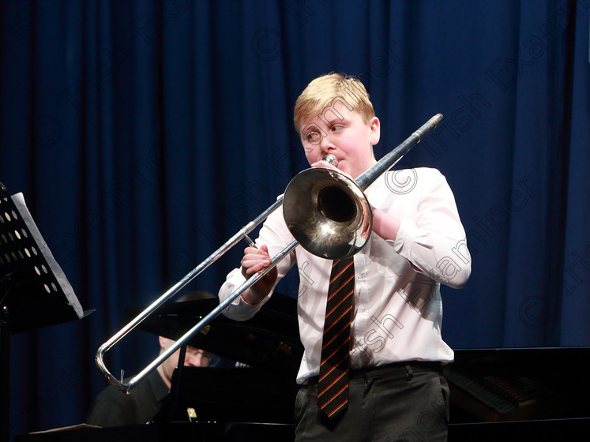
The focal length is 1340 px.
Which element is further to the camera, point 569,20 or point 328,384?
point 569,20

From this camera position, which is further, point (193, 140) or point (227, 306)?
point (193, 140)

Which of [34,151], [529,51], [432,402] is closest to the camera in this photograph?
[432,402]

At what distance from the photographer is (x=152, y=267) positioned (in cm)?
787

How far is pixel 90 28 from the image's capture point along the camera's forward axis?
8221mm

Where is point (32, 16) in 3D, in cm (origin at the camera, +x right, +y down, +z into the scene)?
(-163, -127, 835)

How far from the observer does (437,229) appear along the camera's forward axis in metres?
3.40

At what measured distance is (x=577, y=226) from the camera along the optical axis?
677 centimetres

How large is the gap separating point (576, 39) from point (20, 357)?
12.3ft

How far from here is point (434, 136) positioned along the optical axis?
7.31 m

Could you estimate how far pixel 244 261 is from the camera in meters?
3.58

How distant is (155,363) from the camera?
12.0ft

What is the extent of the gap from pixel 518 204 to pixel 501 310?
0.58 meters

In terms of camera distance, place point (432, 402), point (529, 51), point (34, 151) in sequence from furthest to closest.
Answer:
point (34, 151)
point (529, 51)
point (432, 402)

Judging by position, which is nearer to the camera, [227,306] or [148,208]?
[227,306]

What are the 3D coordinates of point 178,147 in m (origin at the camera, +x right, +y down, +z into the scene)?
(-0.69, -0.44, 7.97)

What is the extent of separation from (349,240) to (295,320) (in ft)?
6.46

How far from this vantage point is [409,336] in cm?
335

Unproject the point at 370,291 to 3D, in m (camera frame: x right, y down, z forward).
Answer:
(0.20, 0.18, 3.51)

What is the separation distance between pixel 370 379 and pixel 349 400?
8 cm

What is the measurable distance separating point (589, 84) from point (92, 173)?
9.98 feet

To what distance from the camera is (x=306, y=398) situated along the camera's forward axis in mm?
3445

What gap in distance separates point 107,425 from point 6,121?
2.93 meters
